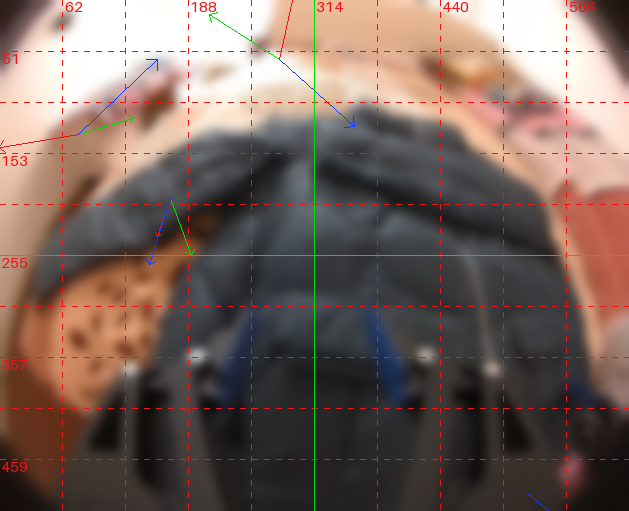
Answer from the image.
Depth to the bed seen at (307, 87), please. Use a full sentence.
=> In camera coordinates, the bed seen at (307, 87) has a depth of 24.9 inches.
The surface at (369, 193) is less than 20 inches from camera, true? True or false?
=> true
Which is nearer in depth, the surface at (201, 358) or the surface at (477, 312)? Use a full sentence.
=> Checking the surface at (201, 358) against the surface at (477, 312), the one with less depth is the surface at (201, 358).
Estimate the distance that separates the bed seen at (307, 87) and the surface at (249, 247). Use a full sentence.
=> The straight-line distance between the bed seen at (307, 87) and the surface at (249, 247) is 26.7 inches.
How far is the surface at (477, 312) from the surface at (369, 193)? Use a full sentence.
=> As the crow flies, the surface at (477, 312) to the surface at (369, 193) is 6.6 inches.
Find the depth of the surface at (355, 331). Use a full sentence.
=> The range from the camera to the surface at (355, 331) is 6.1 inches.
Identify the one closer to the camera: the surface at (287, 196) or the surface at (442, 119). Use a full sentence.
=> Looking at the surface at (287, 196) and the surface at (442, 119), what sits nearer the lens is the surface at (287, 196).
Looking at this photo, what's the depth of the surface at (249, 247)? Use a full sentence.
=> Looking through the camera, the surface at (249, 247) is about 7.8 inches away.
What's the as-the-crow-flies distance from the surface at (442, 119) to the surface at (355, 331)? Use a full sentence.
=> The distance of the surface at (442, 119) from the surface at (355, 331) is about 29.2 inches.
